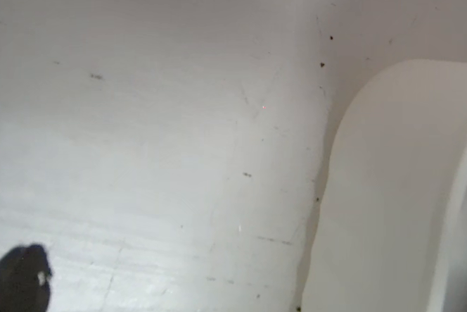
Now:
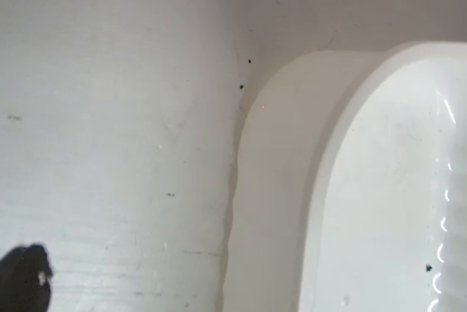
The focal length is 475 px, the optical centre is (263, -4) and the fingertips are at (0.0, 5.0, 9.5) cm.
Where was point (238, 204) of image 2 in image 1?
[329, 201]
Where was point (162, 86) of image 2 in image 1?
[244, 56]
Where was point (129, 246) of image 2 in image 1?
[203, 226]
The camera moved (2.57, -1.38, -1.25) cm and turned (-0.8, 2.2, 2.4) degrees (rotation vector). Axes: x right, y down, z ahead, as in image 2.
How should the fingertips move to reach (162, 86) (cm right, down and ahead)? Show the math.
In image 1: (244, 56)
Lens distortion: small
Corrected for the turn = (244, 56) rotated by (0.8, -2.2, -2.4) degrees = (228, 51)
Shift in x = 228 - 162 = 66 px
Pixels from centre = 228 - 263 = -35 px
Depth = (focal length * move right - pixels from centre * move ahead) / shift = (475 * 2.57 - (-35) * (-1.25)) / 66 = (1220.75 - 43.75) / 66 = 1177 / 66 = 17.8 cm
Right of the camera: about -3.8 cm
Down from the camera: about 3.2 cm
Offset = (right, down, depth) - fingertips = (-3.8, 3.2, 17.8) - (0.0, 5.0, 9.5) = (-3.8, -1.8, 8.3) cm
Would the fingertips close on that exact spot? no
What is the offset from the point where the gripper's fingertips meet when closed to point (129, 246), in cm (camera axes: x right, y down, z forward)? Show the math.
In image 1: (203, 226)
Lens distortion: small
Corrected for the turn = (203, 226) rotated by (0.8, -2.2, -2.4) degrees = (194, 222)
Shift in x = 194 - 129 = 65 px
Pixels from centre = 194 - 263 = -69 px
Depth = (focal length * move right - pixels from centre * move ahead) / shift = (475 * 2.57 - (-69) * (-1.25)) / 65 = (1220.75 - 86.25) / 65 = 1134.5 / 65 = 17.5 cm
Right of the camera: about -4.9 cm
Down from the camera: about 8.6 cm
Offset = (right, down, depth) - fingertips = (-4.9, 8.6, 17.5) - (0.0, 5.0, 9.5) = (-4.9, 3.6, 8.0) cm
Would the fingertips close on that exact spot? no
